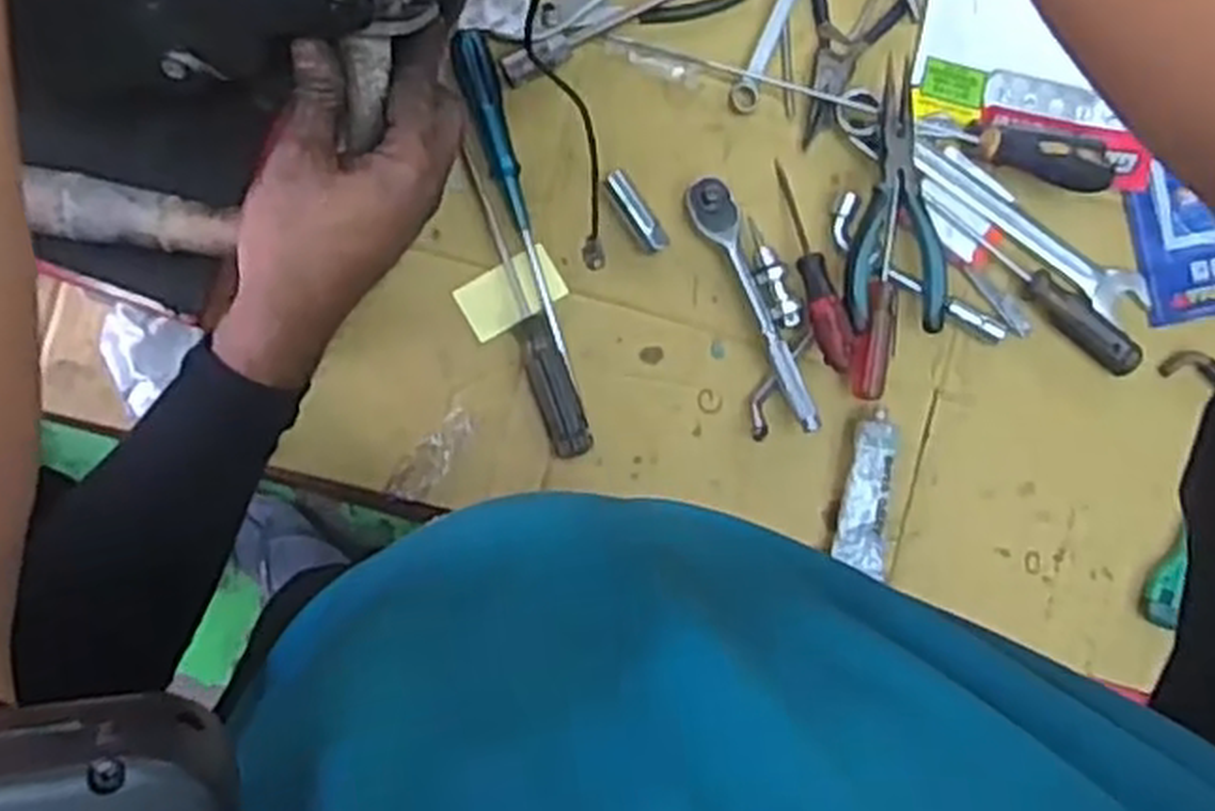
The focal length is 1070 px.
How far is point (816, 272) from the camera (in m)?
0.76
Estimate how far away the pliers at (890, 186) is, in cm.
77.0
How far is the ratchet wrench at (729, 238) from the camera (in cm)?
77.1
